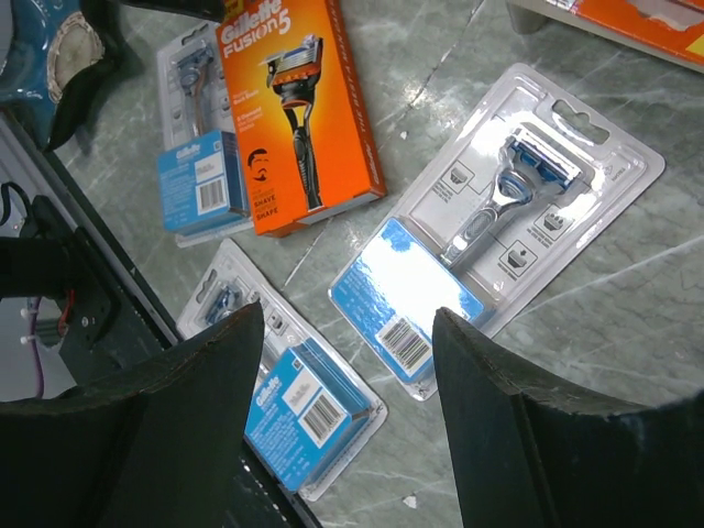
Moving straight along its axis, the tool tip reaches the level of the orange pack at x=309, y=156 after 168 millimetres.
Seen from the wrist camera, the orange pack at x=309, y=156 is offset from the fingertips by 32 millimetres to the left.
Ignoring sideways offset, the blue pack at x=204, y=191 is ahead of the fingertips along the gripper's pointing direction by 188 millimetres.
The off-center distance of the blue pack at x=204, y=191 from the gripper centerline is 125 millimetres to the left.
